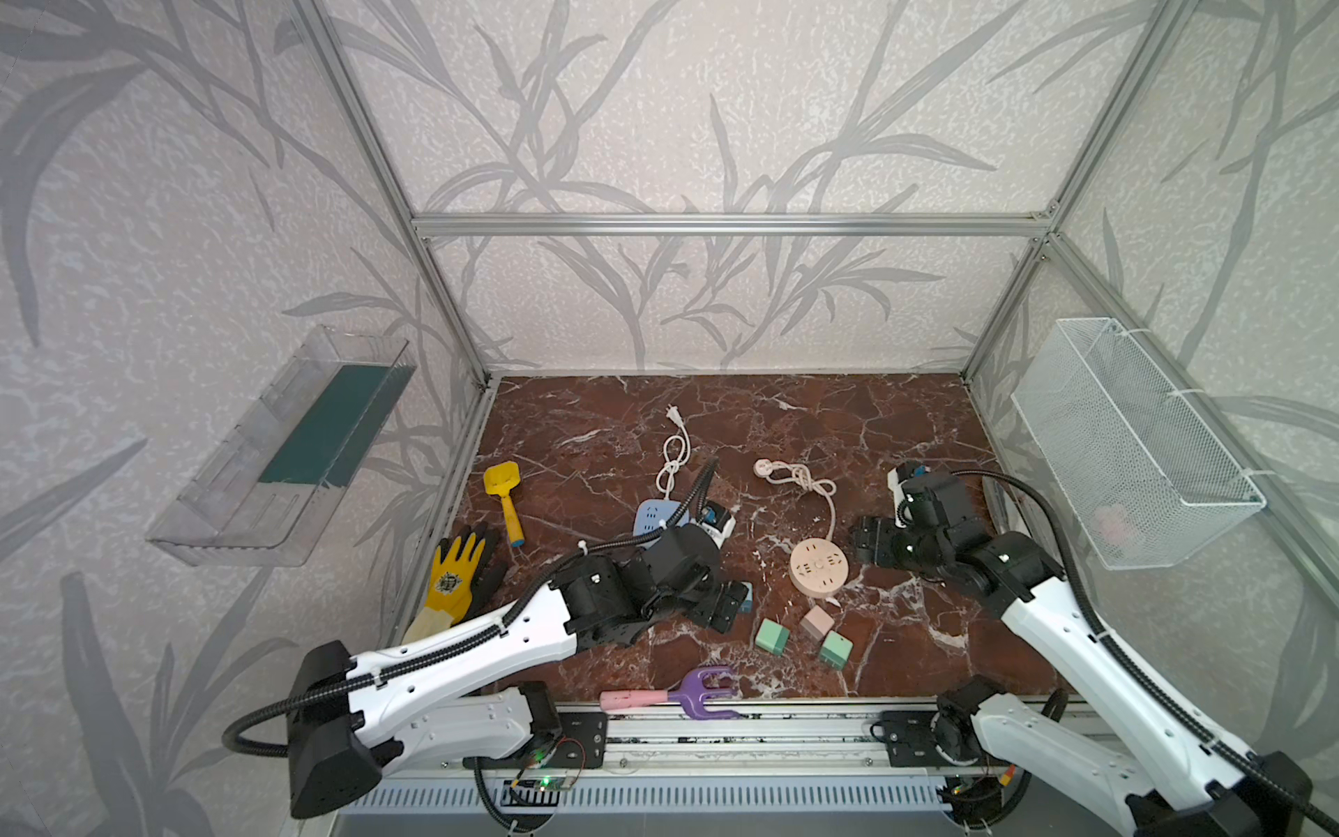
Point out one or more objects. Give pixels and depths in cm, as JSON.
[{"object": "pink item in basket", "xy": [1109, 519], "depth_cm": 76.1}, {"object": "green sponge in bin", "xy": [335, 433], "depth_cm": 65.4}, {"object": "purple pink toy rake", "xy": [692, 693], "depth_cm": 78.2}, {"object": "yellow toy shovel", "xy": [500, 479], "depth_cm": 102.8}, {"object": "white power cord with plug", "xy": [676, 448], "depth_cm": 109.5}, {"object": "white wire mesh basket", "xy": [1123, 492], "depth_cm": 80.0}]
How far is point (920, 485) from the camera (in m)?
0.601
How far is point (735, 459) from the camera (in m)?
1.090
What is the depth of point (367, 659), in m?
0.428
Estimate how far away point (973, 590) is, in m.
0.528
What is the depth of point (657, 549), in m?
0.545
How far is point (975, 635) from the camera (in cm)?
85.7
